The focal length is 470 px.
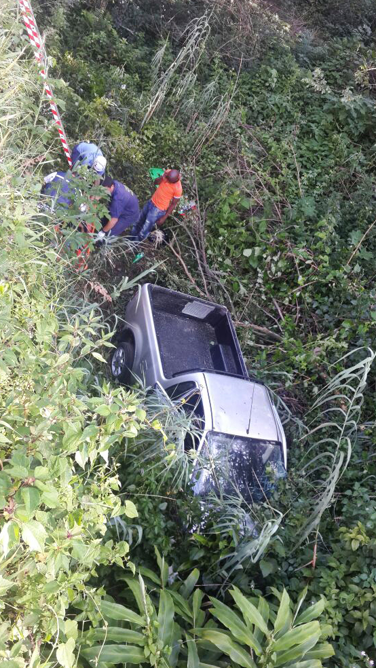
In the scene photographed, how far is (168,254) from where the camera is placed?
671 centimetres

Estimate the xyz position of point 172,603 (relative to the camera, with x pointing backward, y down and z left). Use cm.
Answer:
(-254, 145, 8)

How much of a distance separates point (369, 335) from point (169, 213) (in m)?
3.08

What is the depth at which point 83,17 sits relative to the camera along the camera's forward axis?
8292mm

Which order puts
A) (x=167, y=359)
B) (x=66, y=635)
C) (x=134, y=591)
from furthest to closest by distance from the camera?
1. (x=167, y=359)
2. (x=134, y=591)
3. (x=66, y=635)

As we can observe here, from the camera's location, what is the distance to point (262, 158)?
7.71m

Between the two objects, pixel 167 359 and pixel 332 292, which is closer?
pixel 167 359

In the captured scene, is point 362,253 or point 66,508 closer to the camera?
point 66,508

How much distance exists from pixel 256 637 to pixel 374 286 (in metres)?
4.88

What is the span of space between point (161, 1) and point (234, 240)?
5.67m

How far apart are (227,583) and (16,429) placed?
84.4 inches

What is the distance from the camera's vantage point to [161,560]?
9.50ft

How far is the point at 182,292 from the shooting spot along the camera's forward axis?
638cm

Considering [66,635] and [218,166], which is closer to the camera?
[66,635]

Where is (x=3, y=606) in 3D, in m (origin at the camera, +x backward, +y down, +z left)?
(-1.57, 0.90, 0.61)

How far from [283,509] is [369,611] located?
995mm

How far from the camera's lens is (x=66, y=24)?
7.69 meters

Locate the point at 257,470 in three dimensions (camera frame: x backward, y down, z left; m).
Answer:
(-4.28, 1.24, -0.63)

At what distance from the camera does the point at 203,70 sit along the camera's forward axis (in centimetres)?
863

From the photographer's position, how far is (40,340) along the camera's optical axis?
2093mm

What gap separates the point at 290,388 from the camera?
5.68m

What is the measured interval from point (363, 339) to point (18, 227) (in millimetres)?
4567

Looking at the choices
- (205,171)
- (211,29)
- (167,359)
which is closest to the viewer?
(167,359)
